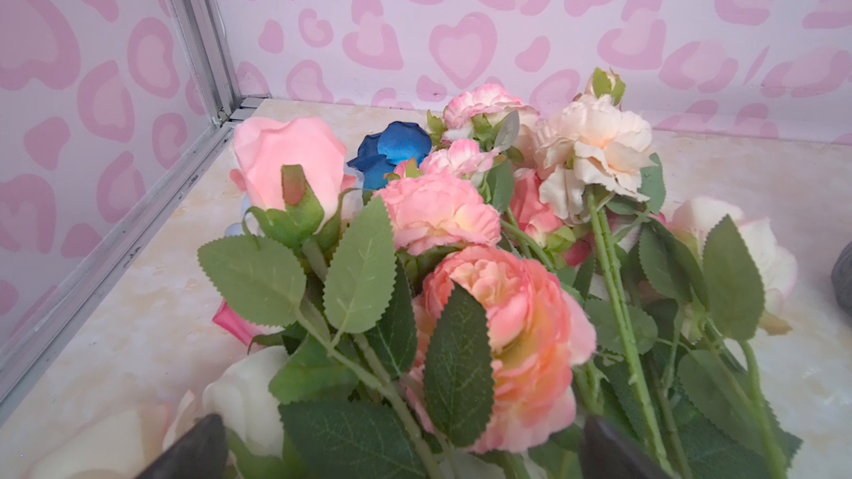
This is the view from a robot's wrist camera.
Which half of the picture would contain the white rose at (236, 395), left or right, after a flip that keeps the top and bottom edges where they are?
right
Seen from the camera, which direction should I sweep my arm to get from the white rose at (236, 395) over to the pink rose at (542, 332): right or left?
right
